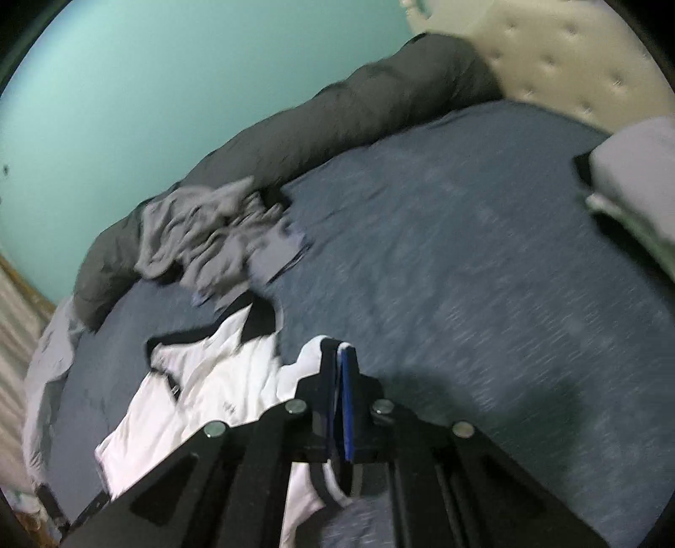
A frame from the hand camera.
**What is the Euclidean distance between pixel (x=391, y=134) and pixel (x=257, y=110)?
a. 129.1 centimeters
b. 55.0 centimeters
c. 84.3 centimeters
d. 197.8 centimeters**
b.

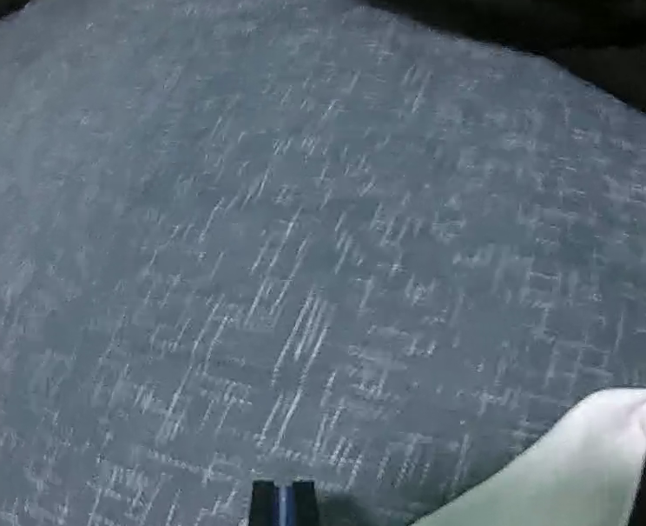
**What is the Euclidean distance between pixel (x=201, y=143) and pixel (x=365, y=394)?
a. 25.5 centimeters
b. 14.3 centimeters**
b.

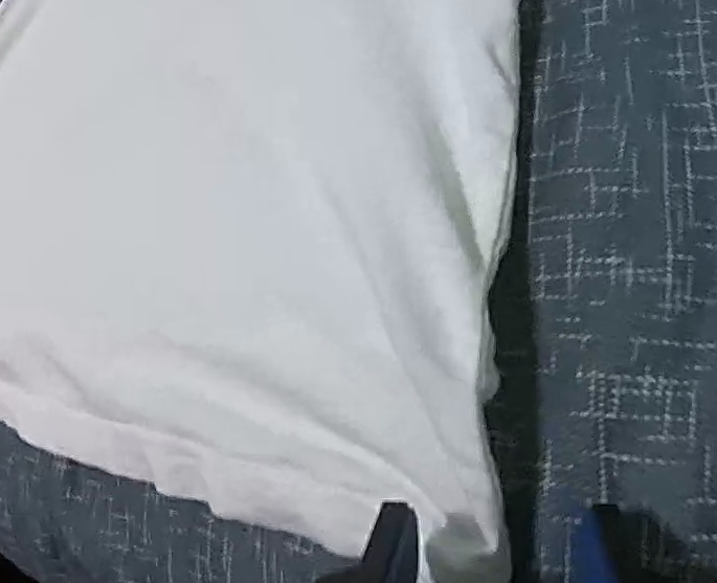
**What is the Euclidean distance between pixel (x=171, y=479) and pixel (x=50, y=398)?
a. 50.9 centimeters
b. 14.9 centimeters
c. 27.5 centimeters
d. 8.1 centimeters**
d.

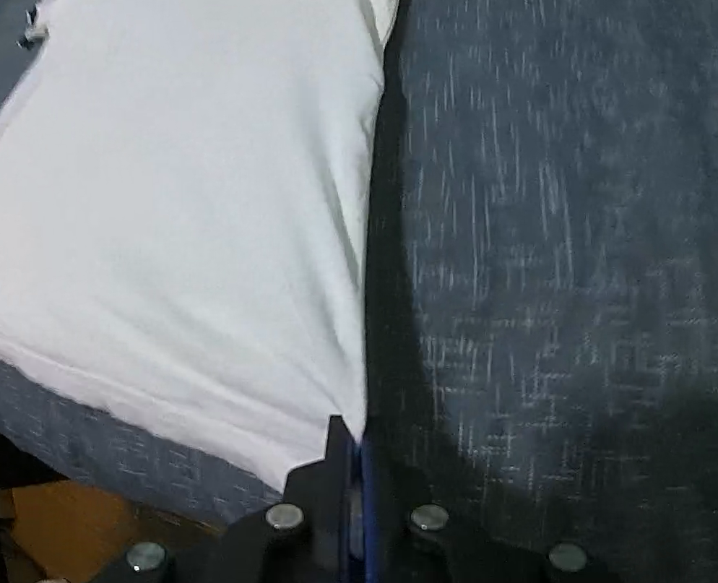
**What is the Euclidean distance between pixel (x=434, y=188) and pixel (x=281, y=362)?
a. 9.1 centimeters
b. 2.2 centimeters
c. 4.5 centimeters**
a.

